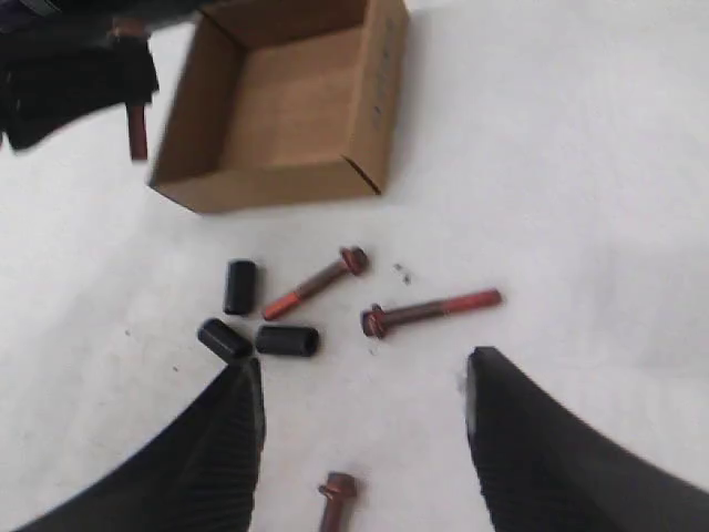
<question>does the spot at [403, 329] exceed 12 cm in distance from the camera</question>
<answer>Yes</answer>
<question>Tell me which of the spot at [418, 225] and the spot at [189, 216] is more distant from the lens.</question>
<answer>Comparing the spot at [189, 216] and the spot at [418, 225], the more distant object is the spot at [189, 216].</answer>
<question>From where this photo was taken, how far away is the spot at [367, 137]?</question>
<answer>The spot at [367, 137] is at a depth of 33.9 cm.</answer>
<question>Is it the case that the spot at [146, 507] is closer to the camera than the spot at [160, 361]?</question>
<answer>Yes</answer>
